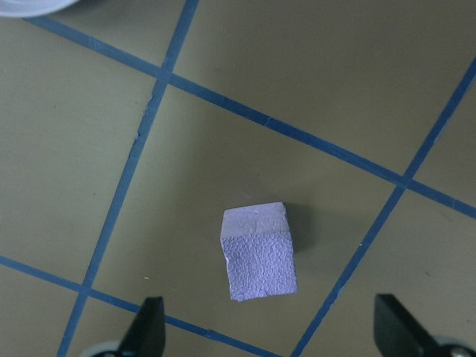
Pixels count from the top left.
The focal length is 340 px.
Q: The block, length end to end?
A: Around 8 cm.
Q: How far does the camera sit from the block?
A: Around 27 cm.
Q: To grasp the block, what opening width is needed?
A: Around 5 cm.
